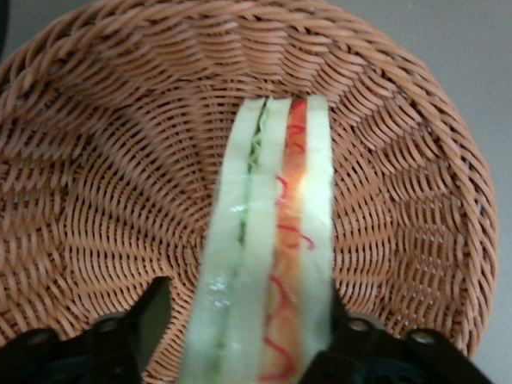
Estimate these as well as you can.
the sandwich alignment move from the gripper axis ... right: 1.1 centimetres and up: 2.8 centimetres
